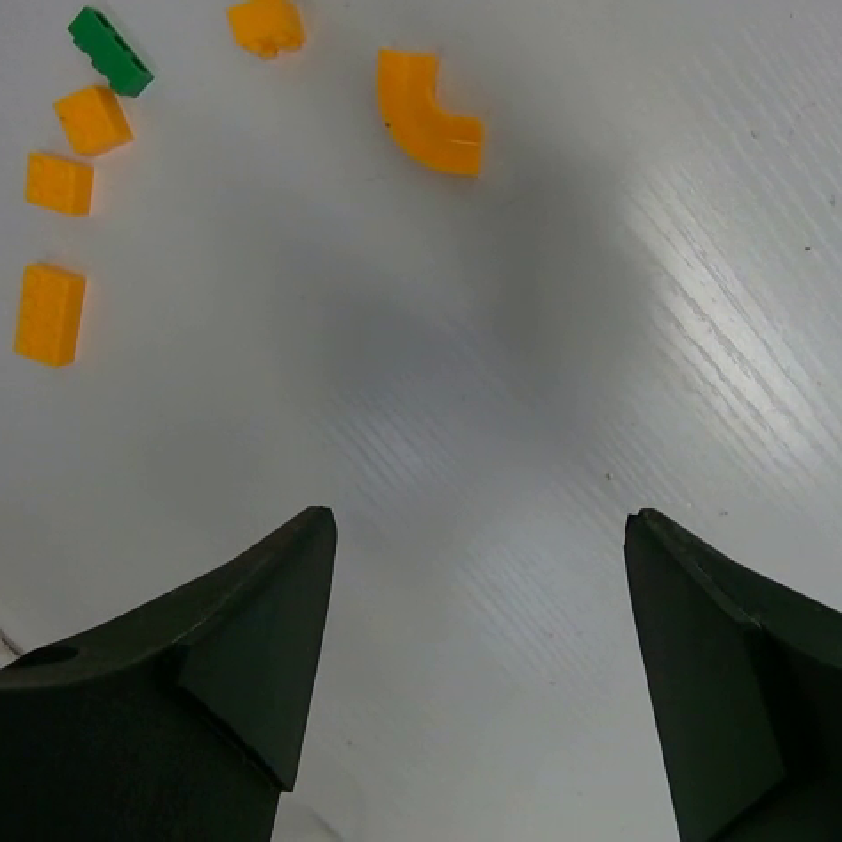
After img = np.fliplr(img), which side of the small orange brick at [93, 118] is the curved orange plastic brick at [444, 141] on, right or left?
left
Swinging the camera to the right, is the tiny dark green brick at [96, 38] lost from view earlier or later than the middle of the current shot?
earlier
Were the wrist camera rolled upside down about its lens axis, would the orange square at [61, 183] show up to the right or left of the curved orange plastic brick at [444, 141]?
right
To push the tiny dark green brick at [96, 38] off the farther of the photo's left and right edges, which side of it do I poke, left or right?
left
If you pan a magnifier upward starting at the photo's bottom edge, which of the tiny dark green brick at [96, 38] or the orange square does it pass over first?
the orange square
Would pulling the small orange brick at [93, 118] to the right bring it closer to the centre of the photo?
yes
